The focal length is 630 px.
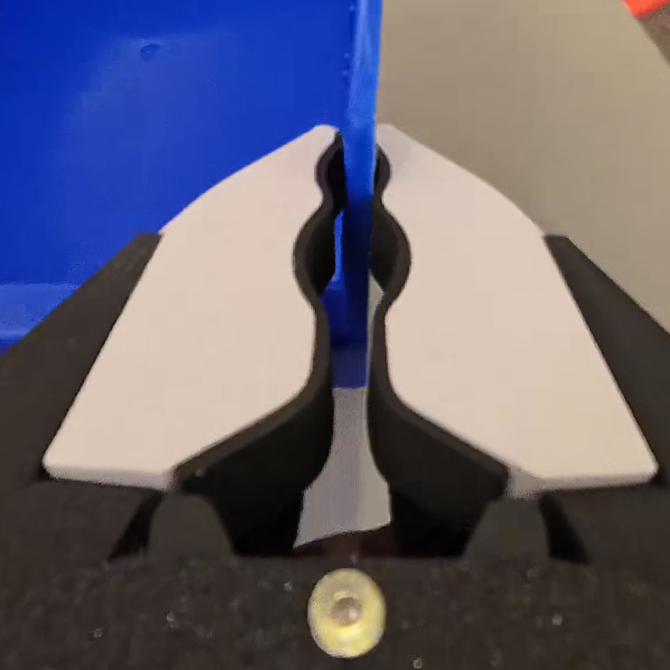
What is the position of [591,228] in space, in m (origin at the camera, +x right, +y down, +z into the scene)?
(0.150, -0.064, 0.356)

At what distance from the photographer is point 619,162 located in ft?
1.24

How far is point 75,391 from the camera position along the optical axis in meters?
0.08

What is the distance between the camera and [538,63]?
0.43 metres

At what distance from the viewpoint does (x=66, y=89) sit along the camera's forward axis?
0.24 m

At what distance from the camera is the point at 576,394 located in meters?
0.07

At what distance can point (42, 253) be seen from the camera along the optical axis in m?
0.22

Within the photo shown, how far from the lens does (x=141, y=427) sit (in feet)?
0.24

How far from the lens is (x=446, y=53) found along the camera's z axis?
45.1cm

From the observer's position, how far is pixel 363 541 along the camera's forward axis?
0.939 ft

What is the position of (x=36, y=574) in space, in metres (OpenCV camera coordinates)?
(-0.026, 0.019, 0.063)

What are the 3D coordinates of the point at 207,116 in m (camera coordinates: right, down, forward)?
(-0.049, -0.085, 0.231)
